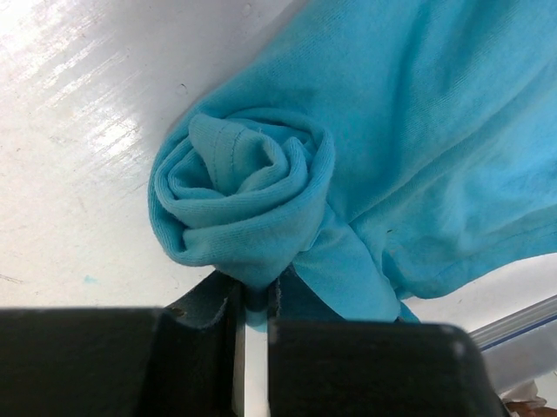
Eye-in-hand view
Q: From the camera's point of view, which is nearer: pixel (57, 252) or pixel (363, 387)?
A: pixel (363, 387)
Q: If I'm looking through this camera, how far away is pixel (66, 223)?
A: approx. 0.135 m
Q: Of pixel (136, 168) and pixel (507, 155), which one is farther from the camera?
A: pixel (507, 155)
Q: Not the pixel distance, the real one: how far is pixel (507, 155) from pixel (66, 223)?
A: approx. 0.196 m
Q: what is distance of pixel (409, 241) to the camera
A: approx. 0.198 m
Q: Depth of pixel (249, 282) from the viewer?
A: approx. 0.105 m
